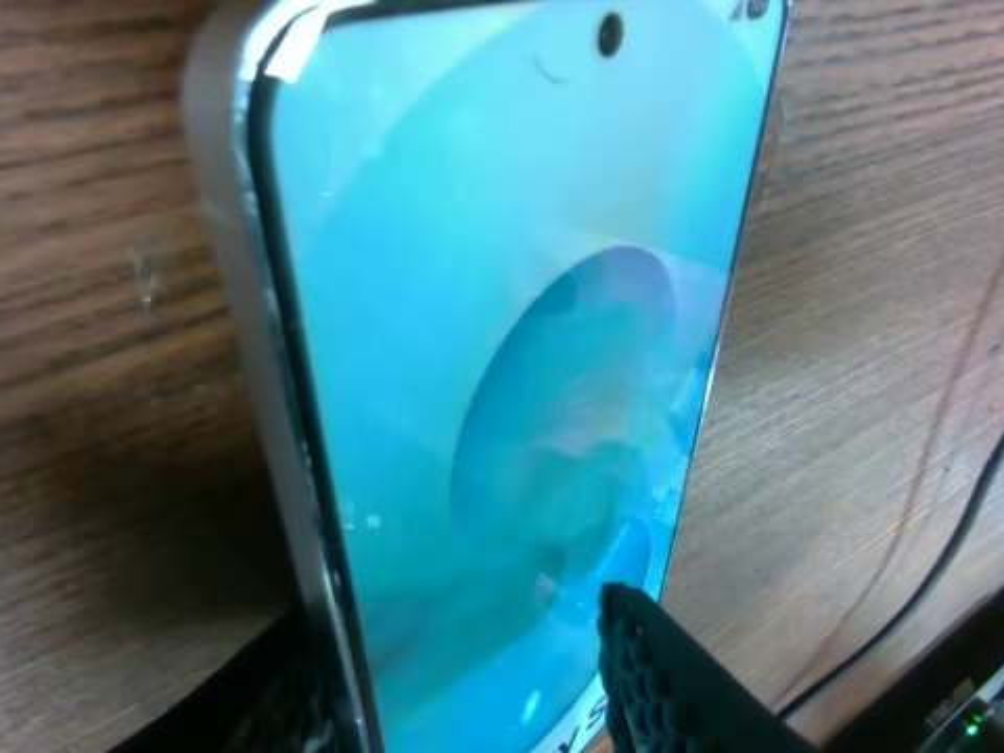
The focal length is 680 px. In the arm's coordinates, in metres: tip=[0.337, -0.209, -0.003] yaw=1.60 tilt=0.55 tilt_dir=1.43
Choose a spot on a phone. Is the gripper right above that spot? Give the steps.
Phone: at (473, 160)
Spot straight below the gripper: (479, 618)
Error right in the image ≈ -0.003 m
Error up in the image ≈ 0.064 m
Image right, in the arm's axes = (cos(yaw), sin(yaw)) = (cos(1.60), sin(1.60)) = (-0.029, 1.000)
Image up, in the arm's axes = (-sin(yaw), cos(yaw)) = (-1.000, -0.029)
Move = error right · image right + error up · image up = -0.003 · (-0.029, 1.000) + 0.064 · (-1.000, -0.029) = (-0.064, -0.005) m
Goal = tip + move = (0.337, -0.209) + (-0.064, -0.005) = (0.273, -0.214) m
Distance to move = √((-0.064)² + (-0.005)²) = 0.064 m
Lined up (within 0.02 m)? 0.064 ≥ 0.02, so no
